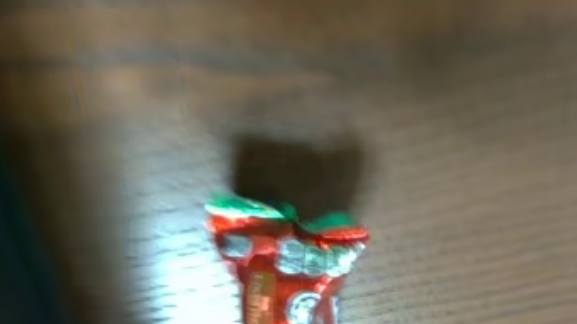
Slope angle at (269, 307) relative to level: 16 degrees
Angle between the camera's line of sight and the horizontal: 78 degrees
